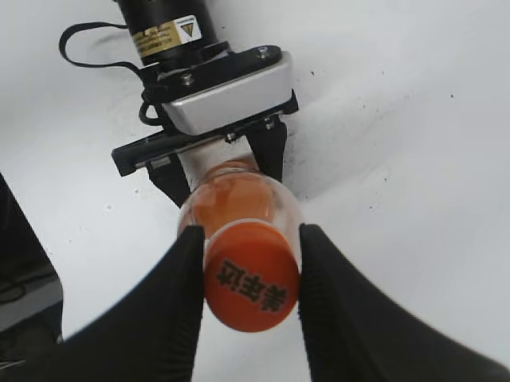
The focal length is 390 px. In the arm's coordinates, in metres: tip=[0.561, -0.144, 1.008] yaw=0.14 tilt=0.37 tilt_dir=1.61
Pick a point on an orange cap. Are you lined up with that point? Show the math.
Orange cap: at (250, 272)
Going straight down, the gripper lands at: (253, 258)
Error right in the image ≈ -0.002 m
Error up in the image ≈ -0.001 m
Image right, in the arm's axes = (cos(yaw), sin(yaw)) = (cos(0.14), sin(0.14)) = (0.990, 0.140)
Image up, in the arm's axes = (-sin(yaw), cos(yaw)) = (-0.140, 0.990)
Move = error right · image right + error up · image up = -0.002 · (0.990, 0.140) + (-0.001) · (-0.140, 0.990) = (-0.002, -0.001) m
Target = tip + move = (0.561, -0.144) + (-0.002, -0.001) = (0.559, -0.145) m
Length of the move = √((-0.002)² + (-0.001)²) = 0.002 m
Lined up (within 0.02 m)? 0.002 < 0.02, so yes
